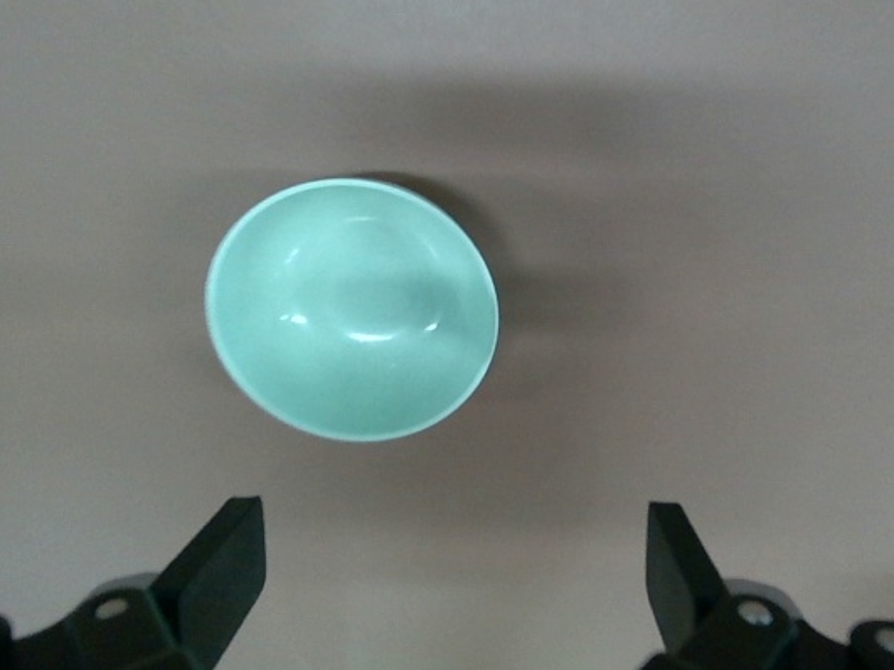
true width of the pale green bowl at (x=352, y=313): 5 in
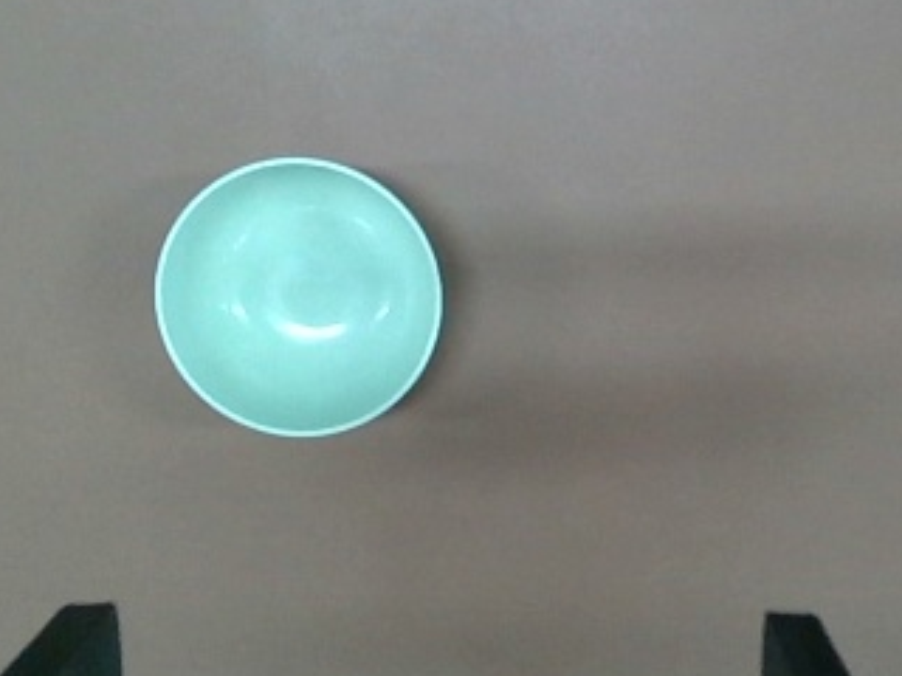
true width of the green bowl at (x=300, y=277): 5 in
